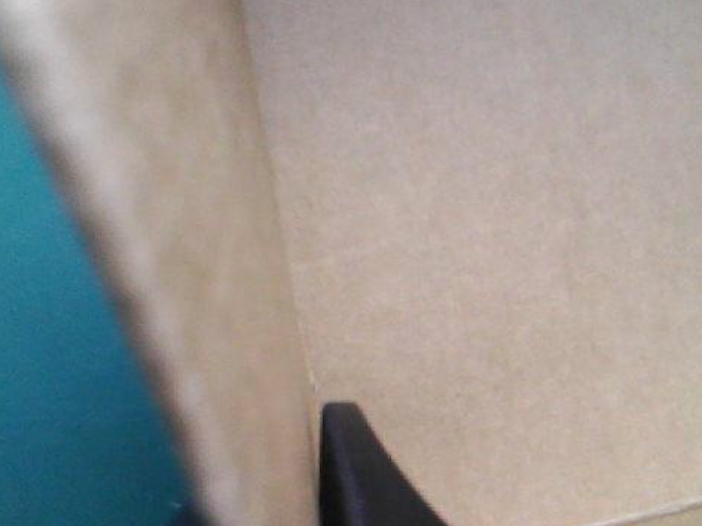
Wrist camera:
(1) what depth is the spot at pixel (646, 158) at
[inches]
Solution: 8.1
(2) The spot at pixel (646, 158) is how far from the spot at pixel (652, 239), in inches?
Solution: 0.9
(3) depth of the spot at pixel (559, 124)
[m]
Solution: 0.206
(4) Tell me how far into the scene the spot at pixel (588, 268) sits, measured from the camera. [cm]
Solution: 20.6
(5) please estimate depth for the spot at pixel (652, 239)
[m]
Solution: 0.205
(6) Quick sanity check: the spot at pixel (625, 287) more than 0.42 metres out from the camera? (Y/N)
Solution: N
